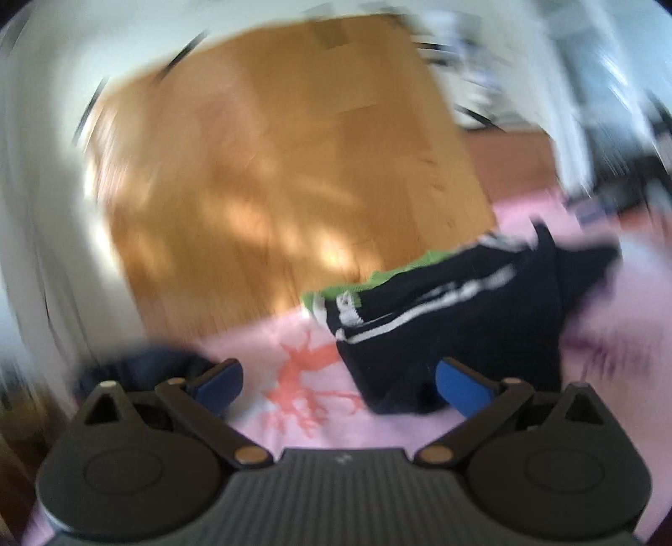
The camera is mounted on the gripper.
### From this vantage point, how far off is the spot at pixel 127,231?
0.475 m.

### Checking: how far is the spot at pixel 127,231 from the spot at pixel 309,143?
0.379 m.

### the depth at the spot at pixel 309,143?
0.532 m.

